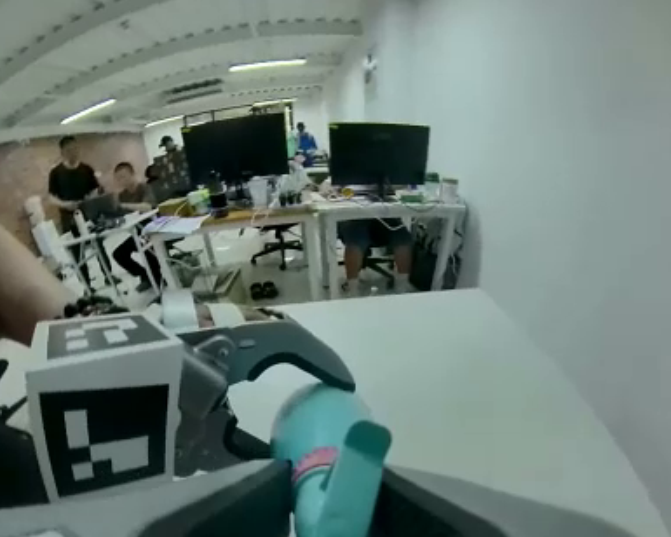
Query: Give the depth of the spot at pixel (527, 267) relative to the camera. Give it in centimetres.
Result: about 128.6 centimetres
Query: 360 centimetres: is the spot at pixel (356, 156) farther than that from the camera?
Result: nope
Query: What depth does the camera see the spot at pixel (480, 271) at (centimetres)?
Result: about 170.4 centimetres
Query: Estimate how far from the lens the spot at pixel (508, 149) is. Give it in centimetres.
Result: about 133.7 centimetres
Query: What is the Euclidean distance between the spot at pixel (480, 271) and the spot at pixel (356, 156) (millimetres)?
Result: about 1103 millimetres
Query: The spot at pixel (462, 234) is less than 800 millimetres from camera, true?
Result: nope
